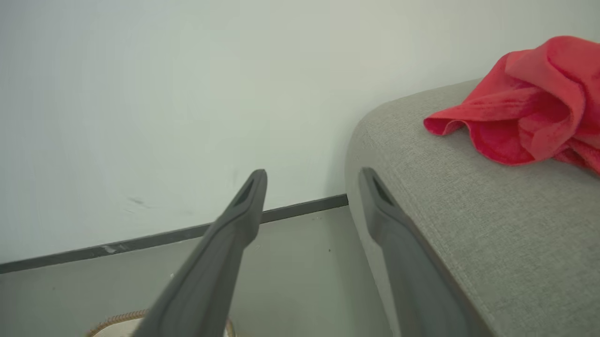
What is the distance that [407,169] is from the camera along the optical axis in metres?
0.256

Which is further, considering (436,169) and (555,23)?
(555,23)

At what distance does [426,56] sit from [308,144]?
0.867 ft

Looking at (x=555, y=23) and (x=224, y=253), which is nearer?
(x=224, y=253)

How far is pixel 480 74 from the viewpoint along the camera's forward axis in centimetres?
42.2

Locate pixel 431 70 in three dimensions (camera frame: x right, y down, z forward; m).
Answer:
(0.236, -0.170, 0.412)

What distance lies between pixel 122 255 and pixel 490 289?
0.843 meters

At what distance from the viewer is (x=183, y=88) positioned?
404 mm

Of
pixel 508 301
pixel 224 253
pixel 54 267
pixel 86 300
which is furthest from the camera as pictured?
pixel 54 267

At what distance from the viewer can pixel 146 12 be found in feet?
1.082

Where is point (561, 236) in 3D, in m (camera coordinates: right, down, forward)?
(0.181, 0.049, 0.152)

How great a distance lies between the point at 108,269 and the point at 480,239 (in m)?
0.849

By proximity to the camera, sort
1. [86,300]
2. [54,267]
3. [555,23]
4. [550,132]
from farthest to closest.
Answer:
[54,267] > [86,300] > [555,23] > [550,132]

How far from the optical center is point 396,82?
1.386ft

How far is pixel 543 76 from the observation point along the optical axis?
0.170 m

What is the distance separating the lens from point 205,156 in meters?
0.501

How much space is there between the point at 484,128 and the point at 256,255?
20.94 inches

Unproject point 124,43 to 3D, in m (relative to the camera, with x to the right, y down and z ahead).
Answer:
(-0.267, -0.189, 0.352)

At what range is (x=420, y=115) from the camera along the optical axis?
0.309 m

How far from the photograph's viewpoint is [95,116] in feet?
1.387

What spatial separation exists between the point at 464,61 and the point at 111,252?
3.223ft

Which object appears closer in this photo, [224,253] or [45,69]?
[224,253]

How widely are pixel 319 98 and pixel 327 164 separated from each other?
0.544ft
